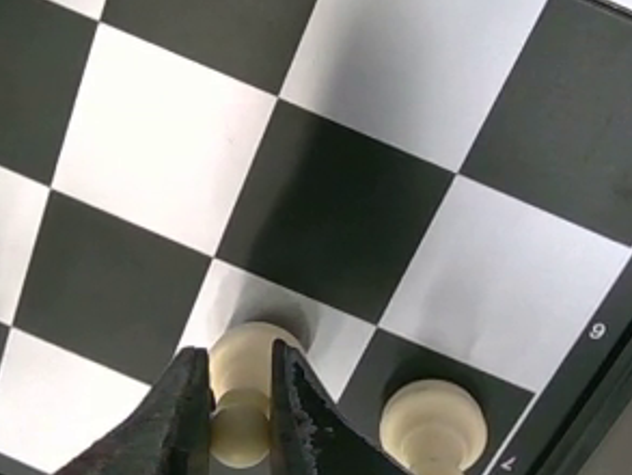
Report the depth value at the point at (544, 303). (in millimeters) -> That's 165 mm.
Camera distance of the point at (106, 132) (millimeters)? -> It's roughly 161 mm from the lens.
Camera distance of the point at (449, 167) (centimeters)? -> Depth: 15.7 cm.
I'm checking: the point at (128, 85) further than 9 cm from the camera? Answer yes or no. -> Yes.
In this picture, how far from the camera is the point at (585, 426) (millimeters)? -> The point at (585, 426) sits about 174 mm away.
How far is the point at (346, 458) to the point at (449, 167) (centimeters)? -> Estimated: 7.5 cm.
